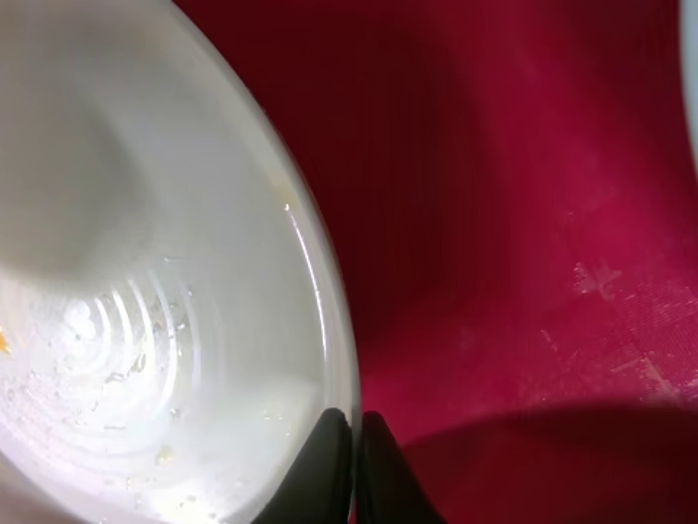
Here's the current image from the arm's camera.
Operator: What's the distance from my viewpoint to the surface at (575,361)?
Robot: Around 3.6 in.
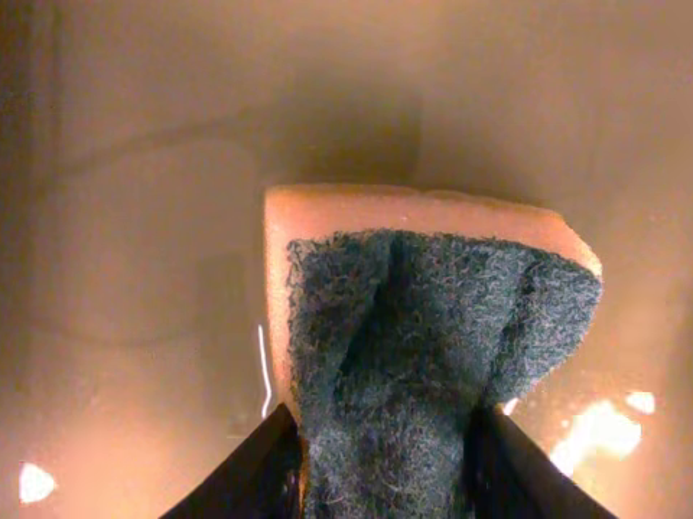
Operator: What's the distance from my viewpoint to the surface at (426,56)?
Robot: Around 3.3 in.
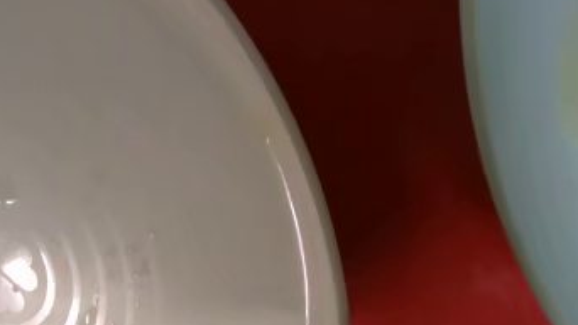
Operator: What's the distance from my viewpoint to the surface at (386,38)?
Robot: Around 3.9 in.
